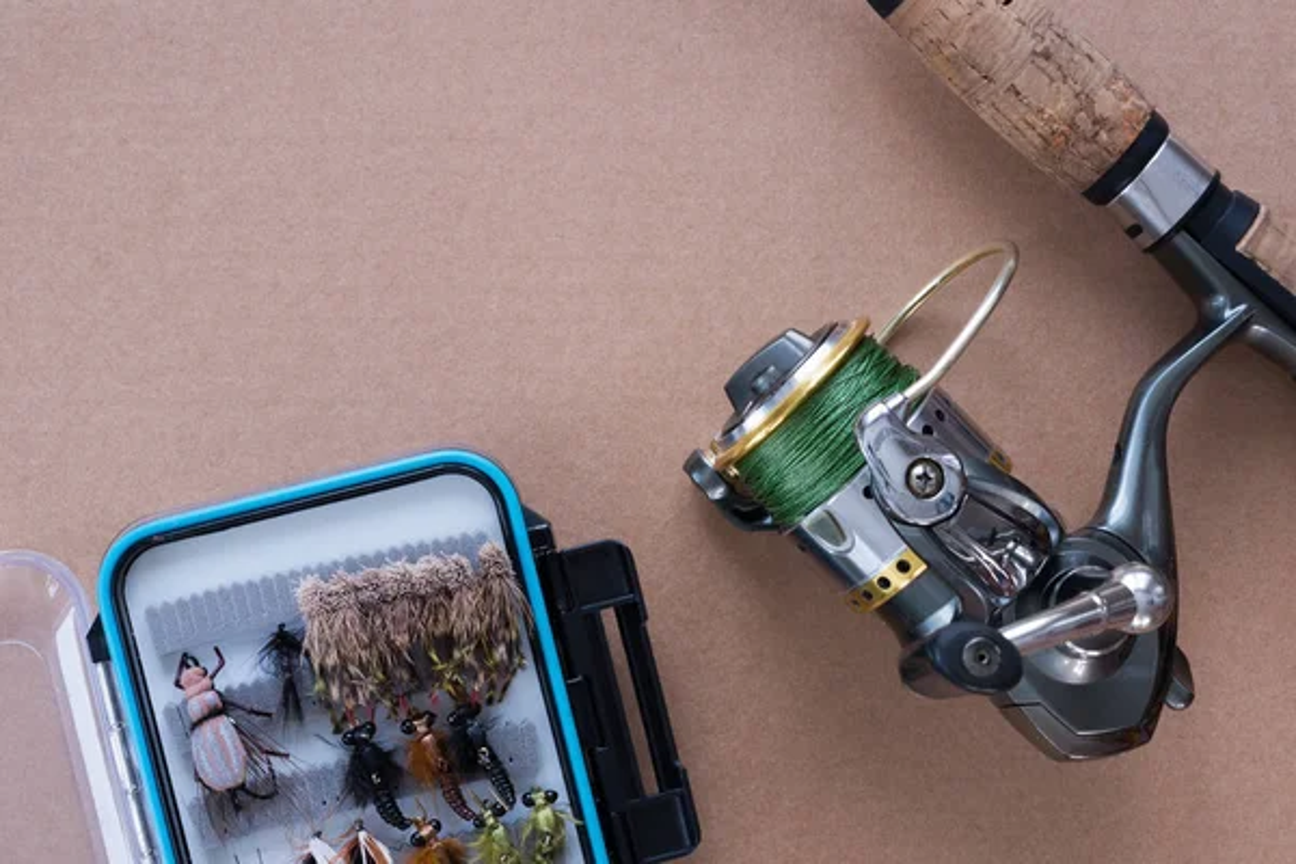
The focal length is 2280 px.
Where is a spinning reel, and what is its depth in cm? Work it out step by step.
Position in the image: (975, 521)
Opposite edges: (729, 383), (1191, 672)
Apparent size = √((1191 - 729)² + (672 - 383)²) = 545 px
Real size ≈ 11.8 cm
Depth = focal length · real size / apparent size = 2280 · 11.8 / 545 = 49.4 cm
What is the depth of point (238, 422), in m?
0.534
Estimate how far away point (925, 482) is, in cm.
47.2
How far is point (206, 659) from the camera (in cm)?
48.8
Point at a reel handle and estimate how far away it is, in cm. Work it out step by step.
Position in the image: (1035, 636)
Opposite edges: (903, 681), (1173, 586)
Apparent size = √((1173 - 903)² + (681 - 586)²) = 286 px
Real size ≈ 5.8 cm
Depth = focal length · real size / apparent size = 2280 · 5.8 / 286 = 46.2 cm
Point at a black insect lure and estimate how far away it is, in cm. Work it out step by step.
Position in the image: (372, 774)
Opposite edges: (355, 726), (402, 830)
Apparent size = √((402 - 355)² + (830 - 726)²) = 114 px
Real size ≈ 2.4 cm
Depth = focal length · real size / apparent size = 2280 · 2.4 / 114 = 48.0 cm
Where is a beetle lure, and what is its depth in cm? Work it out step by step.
Position in the image: (225, 744)
Opposite edges: (189, 653), (240, 811)
Apparent size = √((240 - 189)² + (811 - 653)²) = 166 px
Real size ≈ 3.5 cm
Depth = focal length · real size / apparent size = 2280 · 3.5 / 166 = 48.1 cm
